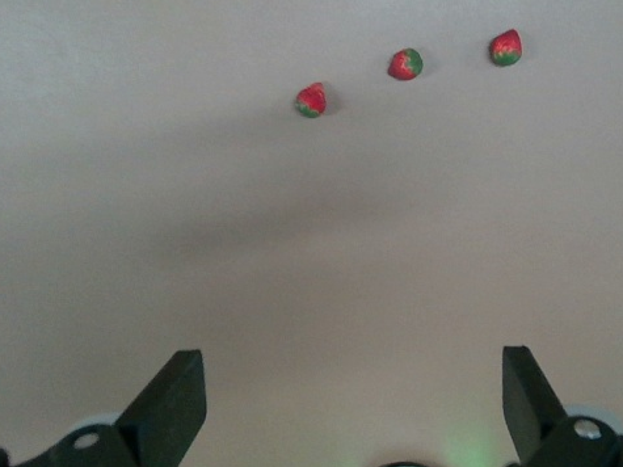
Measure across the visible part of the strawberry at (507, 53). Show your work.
Real size ≈ 3.3 cm
Opposite edges: (502, 33), (510, 65)
Apparent size = sqrt((510 - 502)^2 + (65 - 33)^2) = 33 px
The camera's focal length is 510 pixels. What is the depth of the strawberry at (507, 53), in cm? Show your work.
Depth = focal length * real size / apparent size = 510 * 3.3 / 33 = 51.0 cm
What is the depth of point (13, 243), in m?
0.59
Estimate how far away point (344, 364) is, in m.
0.64
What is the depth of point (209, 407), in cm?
65.8
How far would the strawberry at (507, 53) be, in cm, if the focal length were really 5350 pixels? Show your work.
Depth = focal length * real size / apparent size = 5350 * 3.3 / 33 = 535.0 cm
